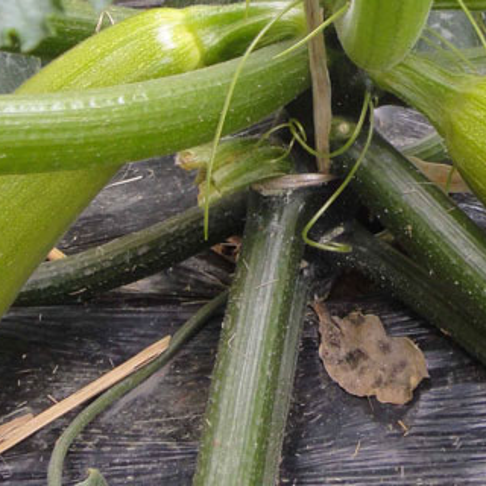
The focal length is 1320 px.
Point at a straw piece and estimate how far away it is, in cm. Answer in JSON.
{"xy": [64, 406], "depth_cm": 46.3}
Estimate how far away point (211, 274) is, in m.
0.52
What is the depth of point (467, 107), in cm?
42.4
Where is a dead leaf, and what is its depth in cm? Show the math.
Position in the image: (369, 357)
Edges: (318, 325), (415, 386)
Size in the image = √((415 − 318)² + (386 − 325)²) = 115 px
Real size ≈ 4.1 cm
Distance from the camera = focal length × real size / size in the image = 1320 × 4.1 / 115 = 47.1 cm
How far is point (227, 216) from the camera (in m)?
0.49
